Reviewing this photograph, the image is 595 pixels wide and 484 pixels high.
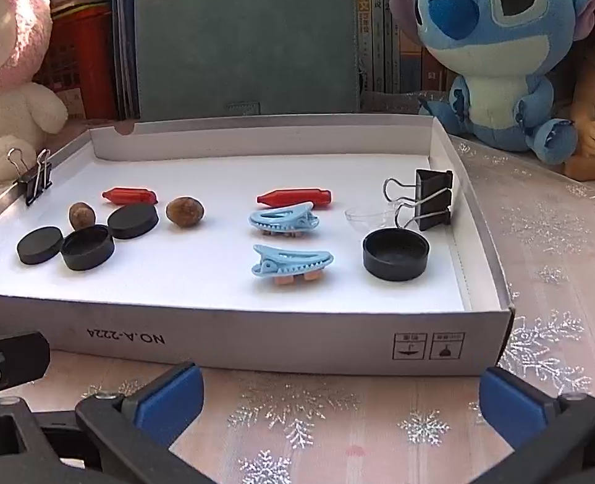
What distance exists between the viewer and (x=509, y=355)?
7.06 inches

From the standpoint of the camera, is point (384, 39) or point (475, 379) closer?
point (475, 379)

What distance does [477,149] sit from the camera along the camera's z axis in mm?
360

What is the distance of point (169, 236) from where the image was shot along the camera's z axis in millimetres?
272

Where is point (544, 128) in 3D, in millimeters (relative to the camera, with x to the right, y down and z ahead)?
(190, -91, 314)

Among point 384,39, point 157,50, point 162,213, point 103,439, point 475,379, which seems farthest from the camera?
point 384,39

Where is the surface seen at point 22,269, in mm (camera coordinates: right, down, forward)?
(-175, 16, 254)

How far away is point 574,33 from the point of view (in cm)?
29.0

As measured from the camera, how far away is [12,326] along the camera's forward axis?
0.192 m

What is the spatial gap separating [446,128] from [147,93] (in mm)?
286

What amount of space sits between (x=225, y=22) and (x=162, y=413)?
0.381m

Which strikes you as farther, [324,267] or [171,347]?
[324,267]

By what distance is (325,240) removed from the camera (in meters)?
0.258

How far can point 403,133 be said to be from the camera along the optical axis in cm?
34.6

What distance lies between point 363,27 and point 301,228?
0.998 feet

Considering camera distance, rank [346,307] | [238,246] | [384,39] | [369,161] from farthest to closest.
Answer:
[384,39] > [369,161] > [238,246] > [346,307]

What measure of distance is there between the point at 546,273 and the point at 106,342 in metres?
0.222

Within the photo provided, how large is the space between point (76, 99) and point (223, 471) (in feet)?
1.571

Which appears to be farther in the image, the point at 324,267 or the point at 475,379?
the point at 324,267

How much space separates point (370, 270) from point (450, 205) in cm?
7.0

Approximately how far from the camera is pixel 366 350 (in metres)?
0.166

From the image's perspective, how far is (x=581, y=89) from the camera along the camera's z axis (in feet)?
1.102

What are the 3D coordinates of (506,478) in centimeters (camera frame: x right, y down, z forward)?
(3.1, 3.5, 5.7)
